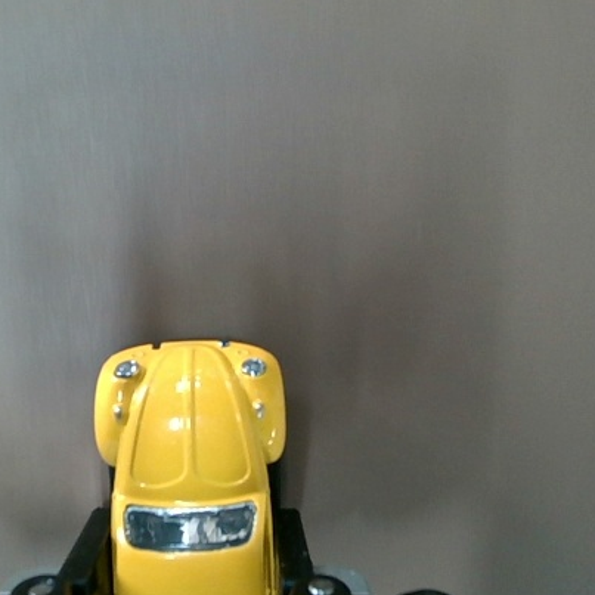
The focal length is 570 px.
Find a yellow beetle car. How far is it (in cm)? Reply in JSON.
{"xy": [188, 411], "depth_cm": 12.9}
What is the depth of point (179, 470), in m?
0.125
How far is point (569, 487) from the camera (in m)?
0.168
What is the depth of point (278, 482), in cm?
15.8
